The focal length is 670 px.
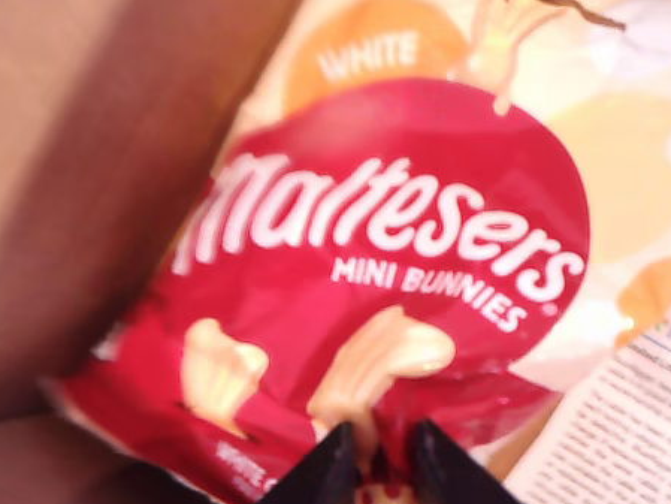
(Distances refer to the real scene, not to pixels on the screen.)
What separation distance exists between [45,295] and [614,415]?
127mm

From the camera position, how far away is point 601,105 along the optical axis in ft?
0.410

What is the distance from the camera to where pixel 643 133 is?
122 millimetres

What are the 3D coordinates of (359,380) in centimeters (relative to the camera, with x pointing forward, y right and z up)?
(12.6, 0.4, -2.4)

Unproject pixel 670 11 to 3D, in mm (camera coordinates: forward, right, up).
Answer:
(123, 60, 43)

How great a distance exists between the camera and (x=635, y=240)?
119mm

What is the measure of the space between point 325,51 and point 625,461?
111 mm

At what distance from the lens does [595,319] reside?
0.119 m

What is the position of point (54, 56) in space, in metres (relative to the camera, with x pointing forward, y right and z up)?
(0.124, -0.049, 0.034)

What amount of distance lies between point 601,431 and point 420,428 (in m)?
0.053

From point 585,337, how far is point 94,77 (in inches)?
3.94

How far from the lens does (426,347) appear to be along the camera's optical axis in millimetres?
122

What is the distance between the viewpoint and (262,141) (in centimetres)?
14.9

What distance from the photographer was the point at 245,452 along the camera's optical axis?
0.445ft

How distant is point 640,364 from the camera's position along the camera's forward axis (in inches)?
5.86

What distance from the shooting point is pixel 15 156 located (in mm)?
125

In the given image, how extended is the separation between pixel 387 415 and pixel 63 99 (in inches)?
3.19

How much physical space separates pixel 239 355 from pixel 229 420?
0.014 metres
